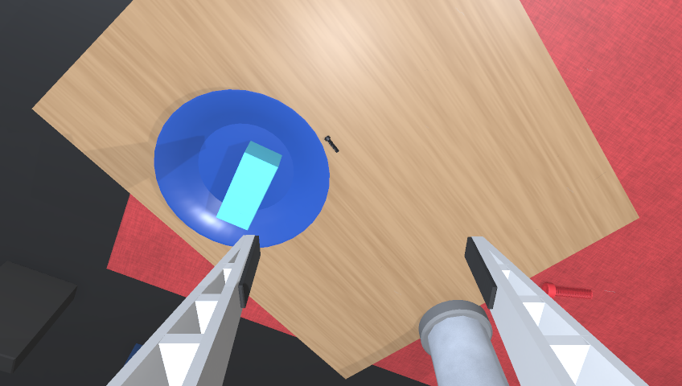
Calculate the gripper-frame translation, excluding approach, that aligns the gripper with the bolt at pixel [566, 291].
right: 10.4 inches, then down: 9.4 inches
Horizontal alignment with the bolt at pixel [331, 143] requires moving which way, left or right?
left
Is the gripper more to the left than the plate at pixel [216, 152] is? True or false?
false
would 20 inches of forward travel leave the gripper short of the bolt at pixel [331, 143]
True or false?
false
how far to strafe and how far to raise or lower to aim at the point at [135, 21]
left: 7.6 inches, then up: 2.5 inches
Estimate depth: the point at [59, 84].
15.9 inches
How far must you still advance to be level with the bolt at pixel [566, 291]?
10.2 inches
